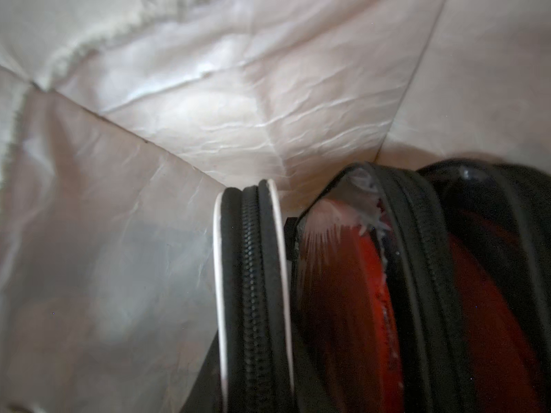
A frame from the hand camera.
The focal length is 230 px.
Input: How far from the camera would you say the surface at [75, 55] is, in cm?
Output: approximately 6.0 centimeters
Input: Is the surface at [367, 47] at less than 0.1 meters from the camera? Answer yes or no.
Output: yes
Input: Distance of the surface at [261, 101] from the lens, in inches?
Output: approximately 3.4 inches
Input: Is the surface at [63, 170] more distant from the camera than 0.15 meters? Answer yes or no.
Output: no
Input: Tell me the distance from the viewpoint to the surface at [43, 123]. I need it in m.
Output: approximately 0.066 meters
